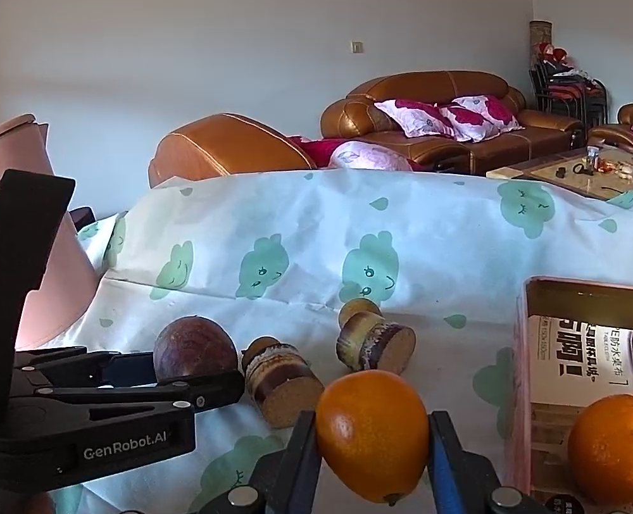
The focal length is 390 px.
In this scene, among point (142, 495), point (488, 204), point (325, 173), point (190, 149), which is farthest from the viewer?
point (190, 149)

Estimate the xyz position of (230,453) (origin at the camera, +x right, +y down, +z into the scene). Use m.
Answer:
(-0.046, 0.096, 0.174)

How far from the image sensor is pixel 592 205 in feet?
0.78

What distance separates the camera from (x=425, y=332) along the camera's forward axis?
0.23m

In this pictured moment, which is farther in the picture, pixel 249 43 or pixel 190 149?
pixel 249 43

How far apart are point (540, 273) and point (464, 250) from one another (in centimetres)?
5.5

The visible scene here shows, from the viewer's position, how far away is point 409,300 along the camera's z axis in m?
0.26

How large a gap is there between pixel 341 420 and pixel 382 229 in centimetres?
20.6

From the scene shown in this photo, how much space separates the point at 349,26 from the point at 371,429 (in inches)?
117.16

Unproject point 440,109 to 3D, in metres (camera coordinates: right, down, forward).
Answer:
(0.797, -1.028, 2.425)

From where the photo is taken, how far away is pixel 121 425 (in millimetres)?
109

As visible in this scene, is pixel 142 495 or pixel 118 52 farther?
pixel 118 52

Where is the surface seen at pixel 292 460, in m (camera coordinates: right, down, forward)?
(-0.007, 0.047, 0.083)

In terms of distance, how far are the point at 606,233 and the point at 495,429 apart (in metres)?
0.16

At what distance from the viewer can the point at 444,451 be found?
3.18 inches

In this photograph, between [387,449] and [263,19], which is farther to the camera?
[263,19]

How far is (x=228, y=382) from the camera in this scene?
0.19 m

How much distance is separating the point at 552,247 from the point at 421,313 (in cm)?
10.2

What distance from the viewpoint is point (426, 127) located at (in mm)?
2175

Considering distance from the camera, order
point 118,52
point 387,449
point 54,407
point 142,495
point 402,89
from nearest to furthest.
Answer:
point 387,449 < point 54,407 < point 142,495 < point 118,52 < point 402,89

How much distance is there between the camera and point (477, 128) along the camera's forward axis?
7.750ft

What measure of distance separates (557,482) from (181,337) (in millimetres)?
195

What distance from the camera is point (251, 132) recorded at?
50.19 inches
